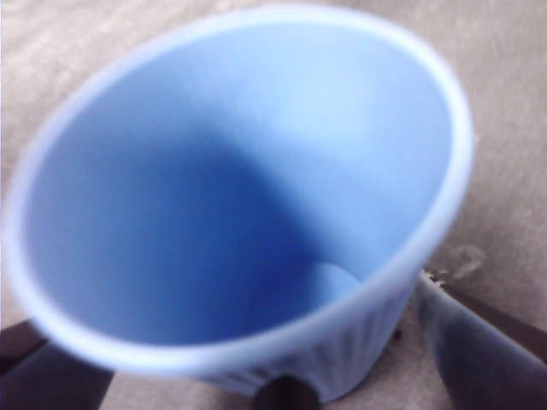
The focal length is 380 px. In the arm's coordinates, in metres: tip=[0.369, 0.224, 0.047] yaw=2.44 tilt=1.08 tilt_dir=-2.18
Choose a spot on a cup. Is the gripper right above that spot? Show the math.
Cup: at (231, 209)
Going straight down, the gripper lands at: (290, 313)
Offset right in the image ≈ -0.015 m
Offset up in the image ≈ 0.018 m
Image right, in the arm's axes = (cos(yaw), sin(yaw)) = (cos(2.44), sin(2.44)) = (-0.764, 0.645)
Image up, in the arm's axes = (-sin(yaw), cos(yaw)) = (-0.645, -0.764)
Move = offset right × image right + offset up × image up = -0.015 × (-0.764, 0.645) + 0.018 × (-0.645, -0.764) = (0.000, -0.023) m
New position = tip + move = (0.369, 0.224) + (0.000, -0.023) = (0.369, 0.201) m
Distance to move = √(0.000² + (-0.023)²) = 0.023 m
Lined up (within 0.02 m)? 0.023 ≥ 0.02, so no
